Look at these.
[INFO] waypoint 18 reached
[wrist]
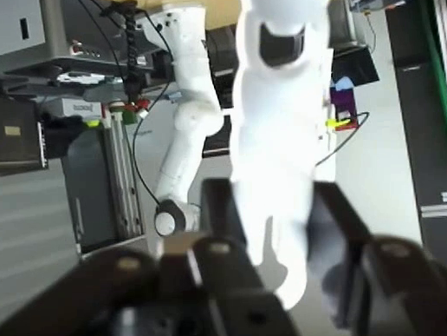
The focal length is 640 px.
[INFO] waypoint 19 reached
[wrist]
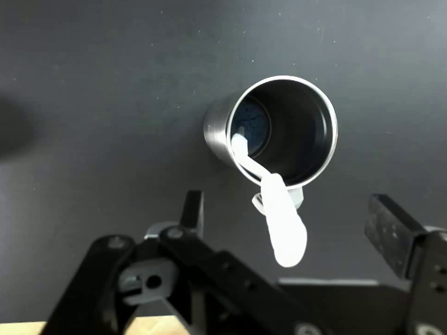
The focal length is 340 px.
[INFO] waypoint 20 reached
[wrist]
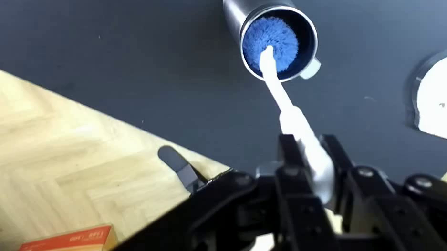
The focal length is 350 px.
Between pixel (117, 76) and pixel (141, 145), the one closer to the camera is pixel (117, 76).
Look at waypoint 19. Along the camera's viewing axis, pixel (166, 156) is 0.48 metres out.
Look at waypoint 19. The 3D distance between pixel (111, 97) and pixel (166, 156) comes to 0.11 metres.
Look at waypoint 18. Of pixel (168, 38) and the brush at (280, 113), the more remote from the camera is pixel (168, 38).
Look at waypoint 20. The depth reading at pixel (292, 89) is 0.64 metres.
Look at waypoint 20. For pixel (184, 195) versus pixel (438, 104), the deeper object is pixel (184, 195).
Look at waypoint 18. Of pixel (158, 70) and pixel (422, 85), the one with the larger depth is pixel (422, 85).
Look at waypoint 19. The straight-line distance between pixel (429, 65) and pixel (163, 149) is 0.40 metres.
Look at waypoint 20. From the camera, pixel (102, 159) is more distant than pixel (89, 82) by 0.90 metres.
